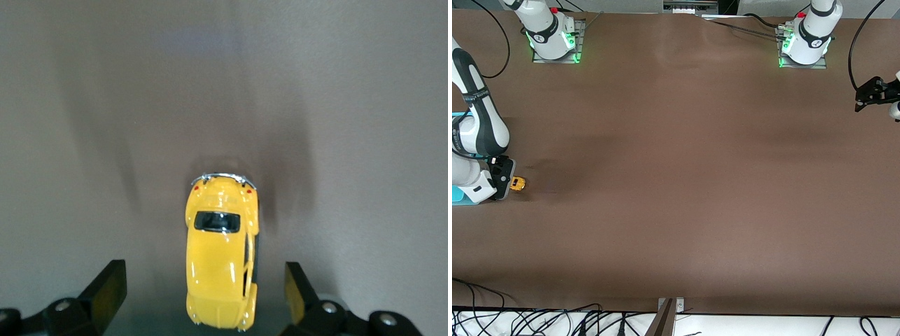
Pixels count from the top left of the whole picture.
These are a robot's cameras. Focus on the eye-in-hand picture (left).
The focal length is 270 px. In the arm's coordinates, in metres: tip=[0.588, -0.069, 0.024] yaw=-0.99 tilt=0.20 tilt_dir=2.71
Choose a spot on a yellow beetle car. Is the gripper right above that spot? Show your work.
Yellow beetle car: at (222, 253)
Going straight down, the gripper lands at: (207, 267)
Error right in the image ≈ 0.011 m
Error up in the image ≈ 0.014 m
Image right, in the arm's axes = (cos(yaw), sin(yaw)) = (cos(-0.99), sin(-0.99)) = (0.549, -0.836)
Image up, in the arm's axes = (-sin(yaw), cos(yaw)) = (0.836, 0.549)
Move = error right × image right + error up × image up = 0.011 × (0.549, -0.836) + 0.014 × (0.836, 0.549) = (0.018, -0.002) m
Target = tip + move = (0.588, -0.069) + (0.018, -0.002) = (0.606, -0.071) m
Distance to move = √(0.018² + (-0.002)²) = 0.018 m
Lined up (within 0.02 m)? 0.018 < 0.02, so yes
